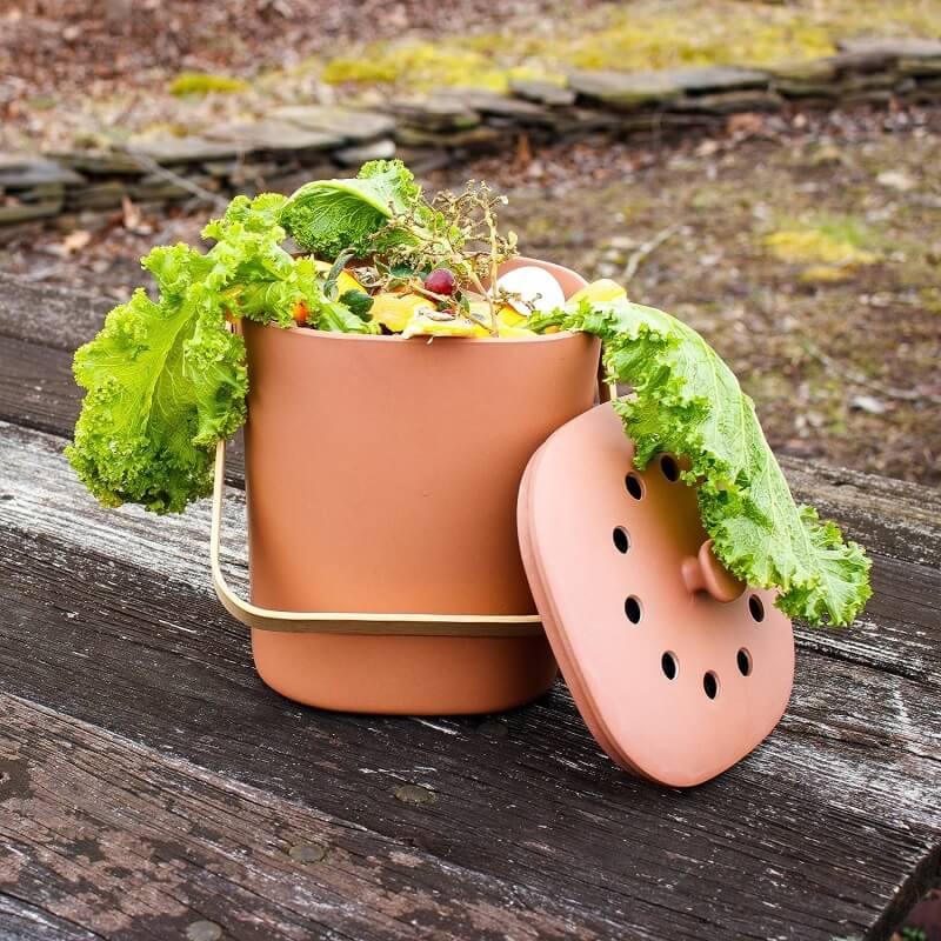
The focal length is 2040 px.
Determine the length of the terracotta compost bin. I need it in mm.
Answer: 255
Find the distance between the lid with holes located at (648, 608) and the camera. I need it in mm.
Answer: 1073
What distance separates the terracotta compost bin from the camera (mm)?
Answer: 1101
